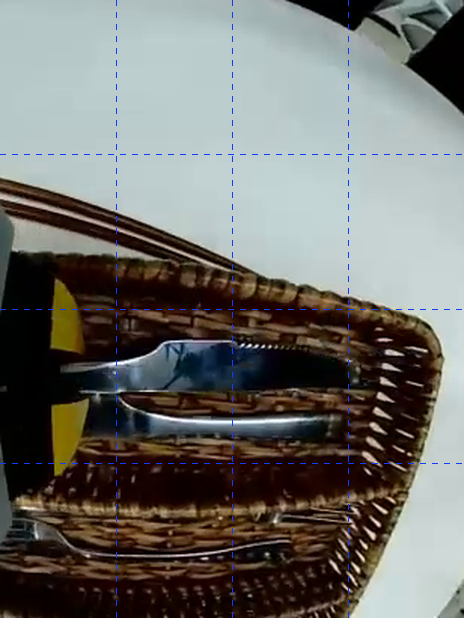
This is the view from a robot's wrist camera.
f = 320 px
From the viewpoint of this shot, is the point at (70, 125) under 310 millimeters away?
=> yes
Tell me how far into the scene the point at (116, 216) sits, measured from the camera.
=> That's 140 millimeters.
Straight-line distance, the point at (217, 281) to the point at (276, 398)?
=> It's about 82 millimeters.
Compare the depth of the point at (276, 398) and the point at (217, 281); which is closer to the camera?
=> The point at (217, 281) is closest.
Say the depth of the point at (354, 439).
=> It's roughly 169 millimeters from the lens.
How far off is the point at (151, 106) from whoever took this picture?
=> It's roughly 144 millimeters from the lens.
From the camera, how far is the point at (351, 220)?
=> It's about 177 millimeters away.
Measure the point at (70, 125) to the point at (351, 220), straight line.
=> Roughly 166 millimeters in a straight line.
